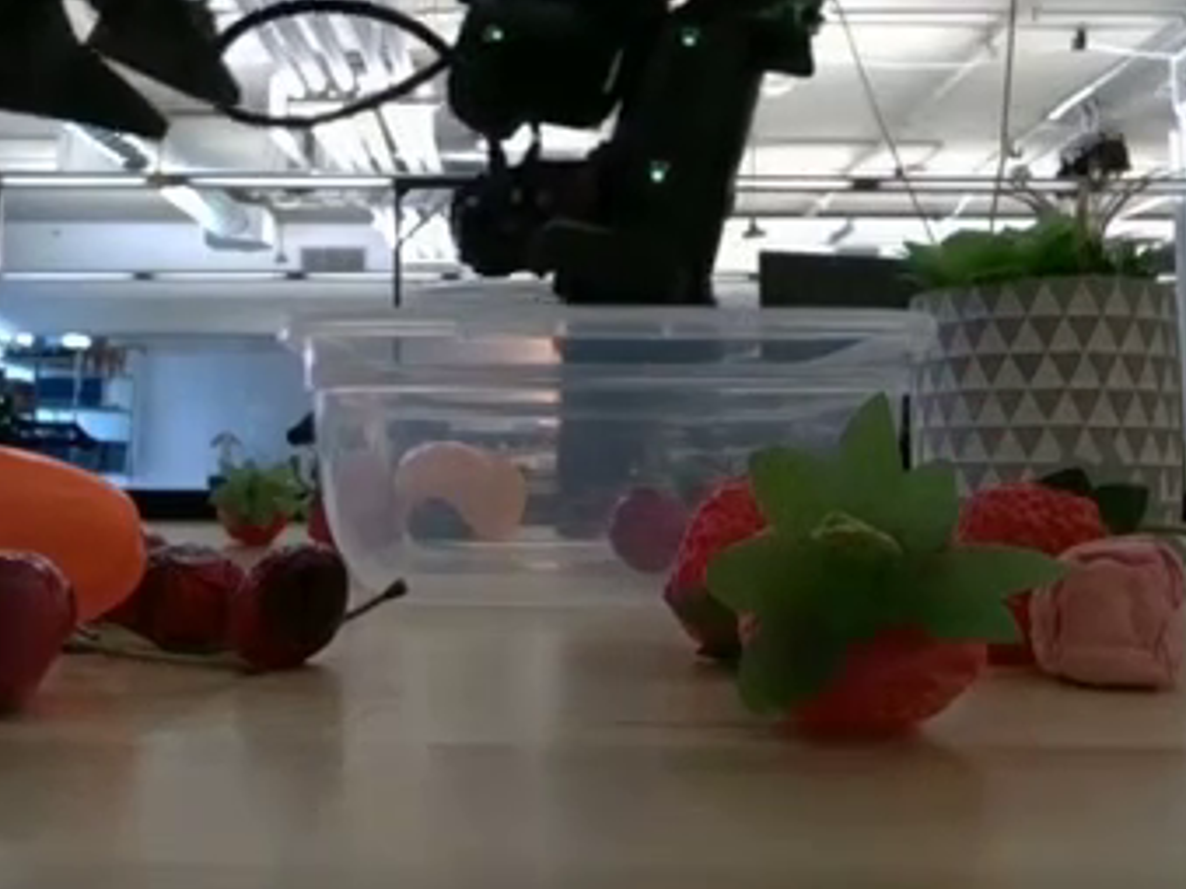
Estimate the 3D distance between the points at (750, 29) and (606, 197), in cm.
9.2
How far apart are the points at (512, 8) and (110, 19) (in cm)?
16.8
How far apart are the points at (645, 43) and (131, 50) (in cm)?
20.9
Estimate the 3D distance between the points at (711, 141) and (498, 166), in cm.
8.9
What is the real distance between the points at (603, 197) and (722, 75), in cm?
7.0
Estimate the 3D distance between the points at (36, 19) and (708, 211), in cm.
30.7
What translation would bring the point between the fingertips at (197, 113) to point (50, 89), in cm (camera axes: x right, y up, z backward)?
-5.9, 0.7, 1.8
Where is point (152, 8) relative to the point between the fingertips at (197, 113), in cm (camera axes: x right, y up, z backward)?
-0.1, 3.1, 5.8
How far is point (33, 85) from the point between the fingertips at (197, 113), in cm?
6.9
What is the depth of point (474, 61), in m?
0.506
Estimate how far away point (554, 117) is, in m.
0.511
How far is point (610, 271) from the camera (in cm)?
40.1
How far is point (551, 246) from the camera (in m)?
0.407
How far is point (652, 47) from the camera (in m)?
0.482
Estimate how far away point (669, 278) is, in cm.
39.8
